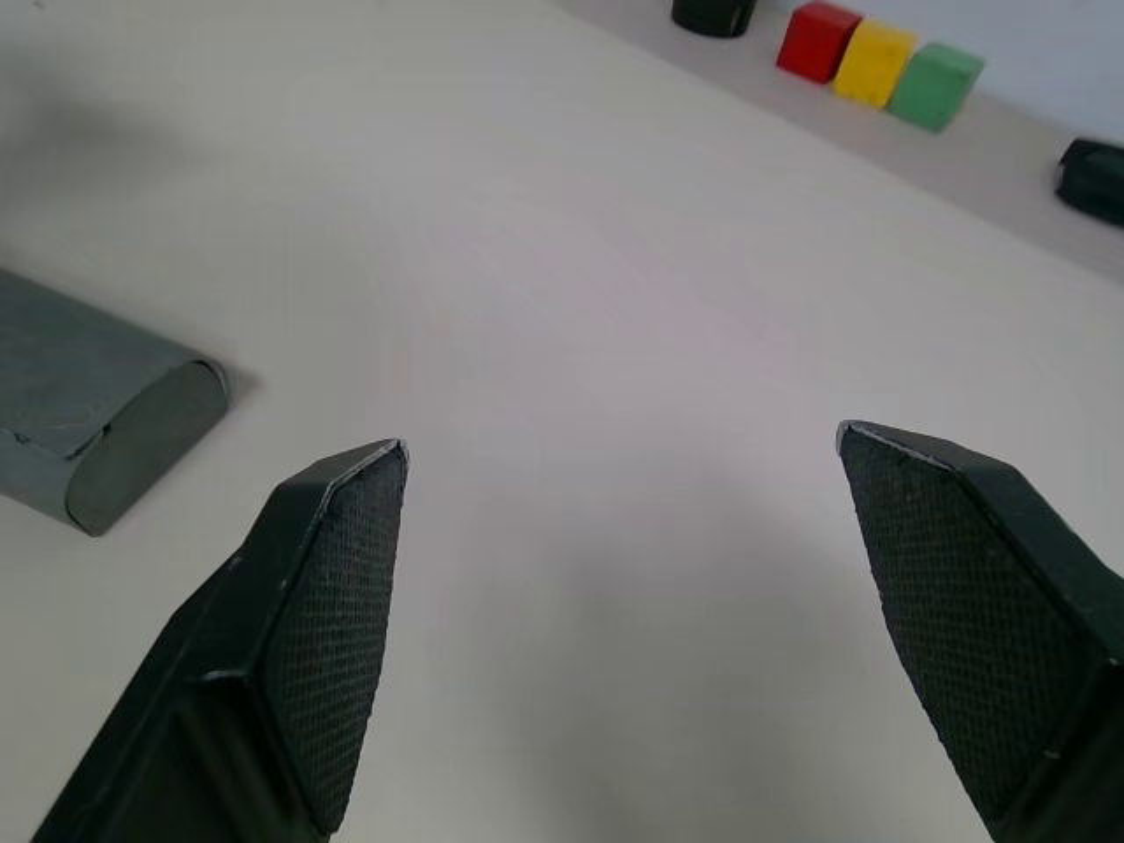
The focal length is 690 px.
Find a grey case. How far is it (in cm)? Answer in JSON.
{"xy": [97, 413], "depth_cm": 19.2}
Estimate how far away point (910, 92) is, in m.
0.461
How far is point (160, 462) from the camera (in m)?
0.211
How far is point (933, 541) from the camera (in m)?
0.078
